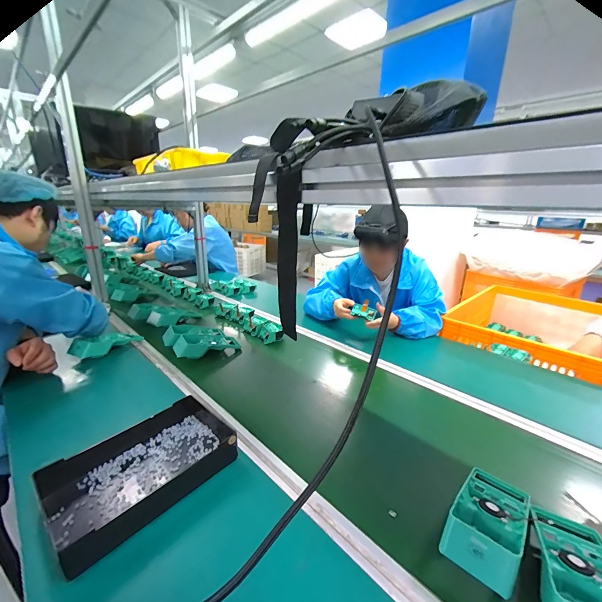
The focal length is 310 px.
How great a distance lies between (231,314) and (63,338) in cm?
56.3

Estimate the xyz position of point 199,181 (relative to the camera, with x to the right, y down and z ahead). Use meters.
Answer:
(-0.189, -0.222, 0.566)

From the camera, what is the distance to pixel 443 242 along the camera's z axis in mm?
1774

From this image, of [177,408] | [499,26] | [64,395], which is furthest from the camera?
[499,26]

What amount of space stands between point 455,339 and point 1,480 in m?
1.356

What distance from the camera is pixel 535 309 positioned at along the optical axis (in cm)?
140.6

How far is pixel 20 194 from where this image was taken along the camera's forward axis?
0.843 metres

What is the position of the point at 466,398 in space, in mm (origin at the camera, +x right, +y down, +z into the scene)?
(394, 232, 725)

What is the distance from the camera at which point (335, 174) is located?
339 mm

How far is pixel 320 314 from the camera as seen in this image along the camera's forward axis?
3.690ft

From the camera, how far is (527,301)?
4.689 feet

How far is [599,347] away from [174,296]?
159.3cm

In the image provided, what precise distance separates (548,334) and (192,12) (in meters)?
1.948

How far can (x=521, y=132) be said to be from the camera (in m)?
0.220

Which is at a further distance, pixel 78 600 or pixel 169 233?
pixel 169 233

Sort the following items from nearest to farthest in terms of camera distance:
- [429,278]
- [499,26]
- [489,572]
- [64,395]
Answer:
[489,572] < [64,395] < [429,278] < [499,26]

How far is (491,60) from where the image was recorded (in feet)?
4.722

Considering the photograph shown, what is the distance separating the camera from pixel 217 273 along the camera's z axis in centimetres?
197.8

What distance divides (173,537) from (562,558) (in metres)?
0.503

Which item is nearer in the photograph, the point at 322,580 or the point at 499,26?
the point at 322,580

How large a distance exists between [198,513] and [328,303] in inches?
30.81

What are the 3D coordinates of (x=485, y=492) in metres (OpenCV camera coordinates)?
(0.284, 0.295, 0.470)

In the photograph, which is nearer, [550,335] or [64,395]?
[64,395]
